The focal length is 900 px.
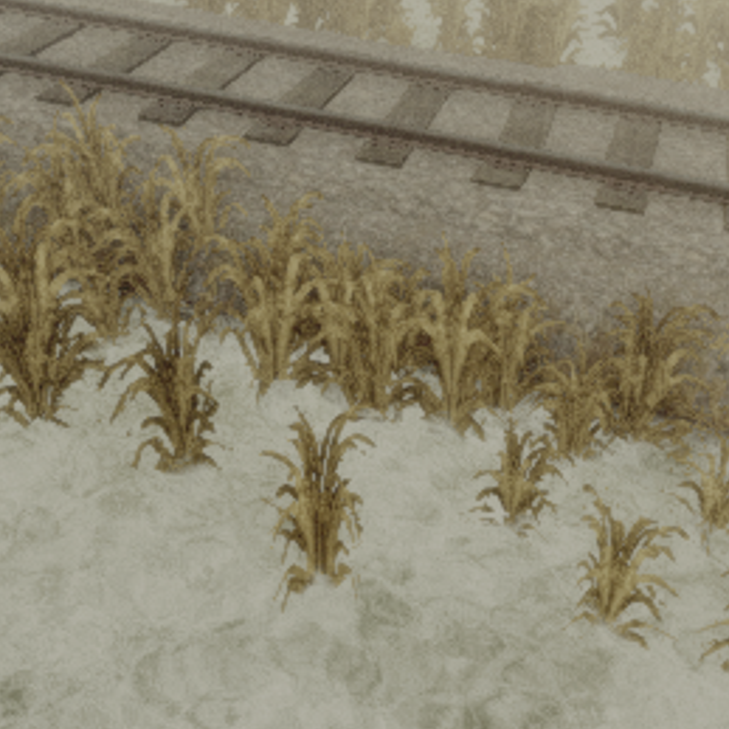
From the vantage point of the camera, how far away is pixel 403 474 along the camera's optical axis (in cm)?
743

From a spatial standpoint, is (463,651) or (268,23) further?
(268,23)

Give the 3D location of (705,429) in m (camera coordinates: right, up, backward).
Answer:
(2.58, -0.46, -6.67)

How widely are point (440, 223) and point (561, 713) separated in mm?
4273

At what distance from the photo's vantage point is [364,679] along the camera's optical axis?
20.3 ft

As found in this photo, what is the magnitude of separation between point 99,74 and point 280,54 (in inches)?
82.6

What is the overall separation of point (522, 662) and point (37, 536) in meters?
3.55

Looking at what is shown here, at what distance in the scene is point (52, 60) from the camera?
1072 cm

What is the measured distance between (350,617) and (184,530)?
1439 millimetres

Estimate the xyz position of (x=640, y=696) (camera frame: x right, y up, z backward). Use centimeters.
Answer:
(181, -207, -602)

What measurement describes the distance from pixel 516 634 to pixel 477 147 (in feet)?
15.5

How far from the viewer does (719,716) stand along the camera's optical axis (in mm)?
5897

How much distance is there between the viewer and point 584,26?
14686 millimetres

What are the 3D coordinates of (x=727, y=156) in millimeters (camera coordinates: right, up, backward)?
(3864, 2213, -8924)

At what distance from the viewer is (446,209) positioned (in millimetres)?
8434

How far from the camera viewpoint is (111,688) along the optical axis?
6242 mm

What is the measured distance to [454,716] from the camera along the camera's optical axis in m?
5.99

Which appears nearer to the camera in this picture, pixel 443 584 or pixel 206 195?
pixel 443 584

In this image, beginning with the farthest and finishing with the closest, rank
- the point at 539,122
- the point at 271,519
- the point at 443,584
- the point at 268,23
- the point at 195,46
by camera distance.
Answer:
the point at 268,23 → the point at 195,46 → the point at 539,122 → the point at 271,519 → the point at 443,584

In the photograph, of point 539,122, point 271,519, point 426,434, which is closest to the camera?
point 271,519

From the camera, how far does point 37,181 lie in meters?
7.74

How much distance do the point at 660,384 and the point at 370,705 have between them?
2939 millimetres

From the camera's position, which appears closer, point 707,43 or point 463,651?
point 463,651
